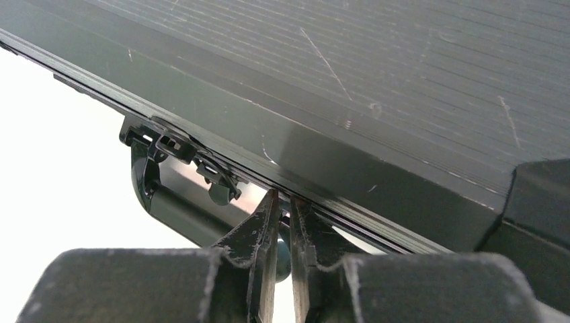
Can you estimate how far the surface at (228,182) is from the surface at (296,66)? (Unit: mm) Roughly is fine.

102mm

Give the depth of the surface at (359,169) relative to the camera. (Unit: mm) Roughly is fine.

86mm

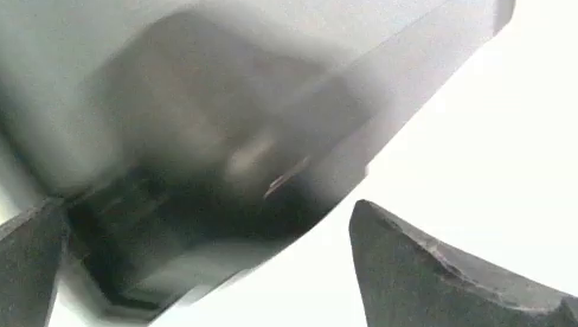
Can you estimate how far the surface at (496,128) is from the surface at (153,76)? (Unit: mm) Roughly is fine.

283mm

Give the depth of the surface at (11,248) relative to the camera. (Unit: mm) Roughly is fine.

100mm

